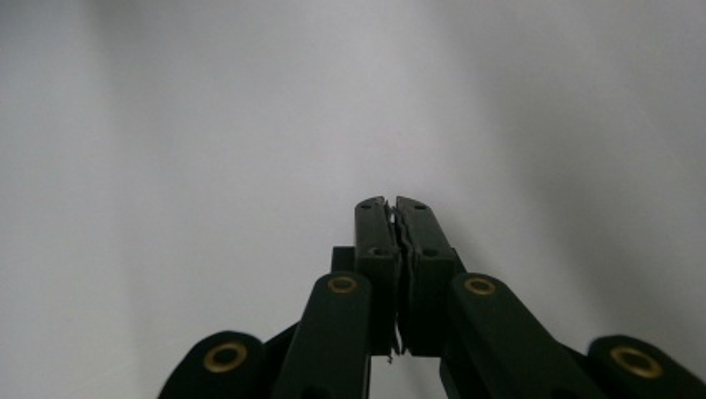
Can you tell how far pixel (630, 173) is from the camera, in cm?
Answer:
Around 11.2 cm
Can you tell how far pixel (530, 305) is from the camera, in cm?
Answer:
Around 10.7 cm
Can you tell how far pixel (423, 364) is from the camera, in cm?
Answer:
Around 10.5 cm
Can you tell how far pixel (392, 305) is from the camera, in cm?
Answer:
Around 7.6 cm
Can you tell how far pixel (475, 306) is from the camera, in cm?
Answer:
Around 6.1 cm
Can you tell how far pixel (300, 278) is from the camera, in cm?
Answer:
Around 12.1 cm
Where along the depth axis is pixel (598, 64), counting from the camera, in cm?
Answer:
Around 12.4 cm
